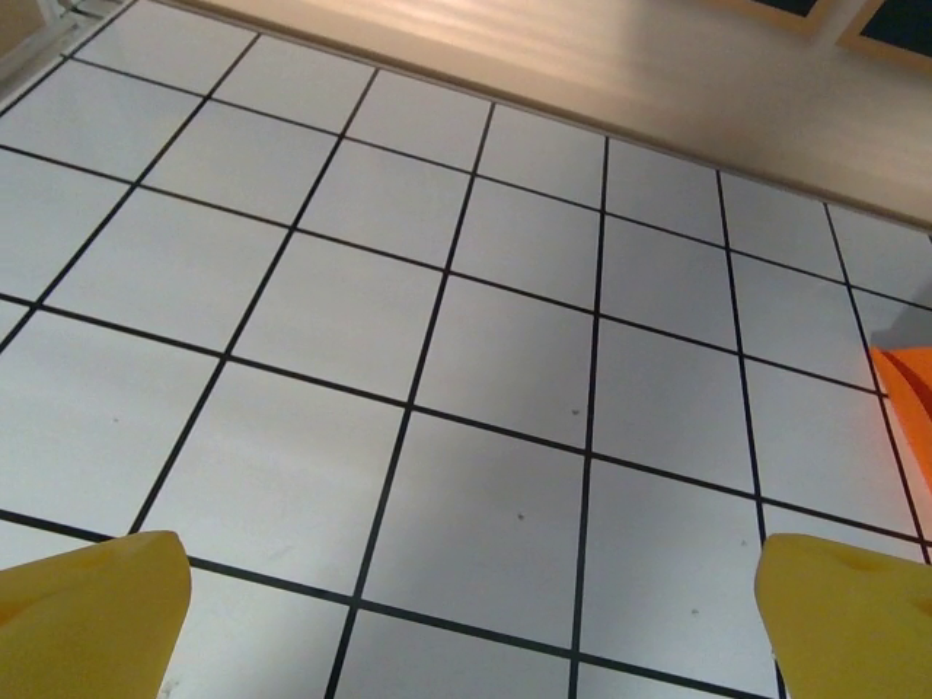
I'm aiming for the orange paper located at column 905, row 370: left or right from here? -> I'd say right.
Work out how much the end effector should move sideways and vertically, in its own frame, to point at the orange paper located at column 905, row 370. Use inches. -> Go 11.4in to the right and 4.2in down.
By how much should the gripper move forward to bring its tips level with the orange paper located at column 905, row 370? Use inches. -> 10.5in along the approach axis.
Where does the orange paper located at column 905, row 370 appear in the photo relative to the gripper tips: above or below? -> The orange paper located at column 905, row 370 appears above the gripper tips in the photo.
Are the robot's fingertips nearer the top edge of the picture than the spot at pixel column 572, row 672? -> Yes.
